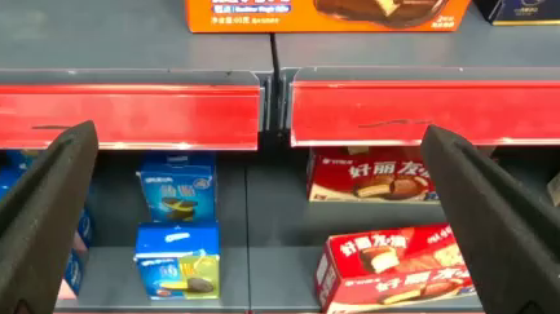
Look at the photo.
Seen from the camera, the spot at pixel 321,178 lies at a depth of 65.8 cm.
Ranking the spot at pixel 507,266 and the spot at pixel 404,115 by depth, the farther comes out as the spot at pixel 404,115.
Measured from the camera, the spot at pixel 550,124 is 28.7 cm away.
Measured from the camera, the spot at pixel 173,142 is 26.3 cm away.
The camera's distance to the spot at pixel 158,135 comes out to 26.1 cm.
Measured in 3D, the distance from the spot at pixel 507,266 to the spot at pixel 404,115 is 19.1 cm.
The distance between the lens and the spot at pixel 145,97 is 24.8 cm.
